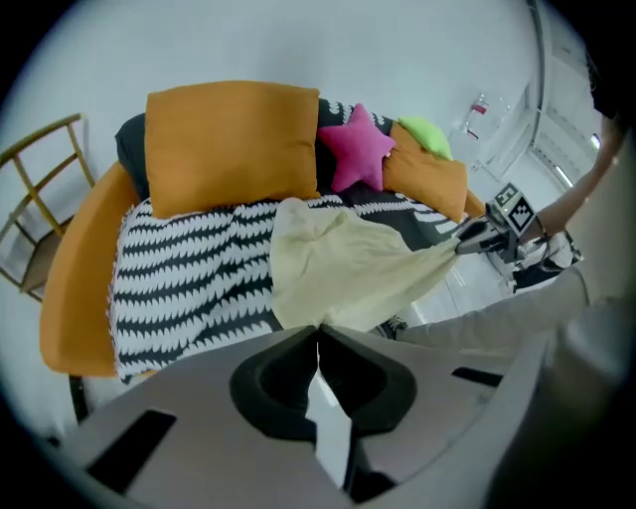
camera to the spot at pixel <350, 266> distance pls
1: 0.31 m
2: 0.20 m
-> 1
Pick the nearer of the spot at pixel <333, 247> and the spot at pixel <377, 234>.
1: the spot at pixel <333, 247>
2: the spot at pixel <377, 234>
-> 1
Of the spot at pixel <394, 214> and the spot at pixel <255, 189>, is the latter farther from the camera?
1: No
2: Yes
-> 1
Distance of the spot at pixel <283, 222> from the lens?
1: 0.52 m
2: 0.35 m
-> 2
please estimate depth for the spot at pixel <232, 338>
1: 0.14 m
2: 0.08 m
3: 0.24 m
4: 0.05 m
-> 3
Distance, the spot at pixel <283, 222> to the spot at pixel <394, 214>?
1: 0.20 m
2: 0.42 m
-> 2
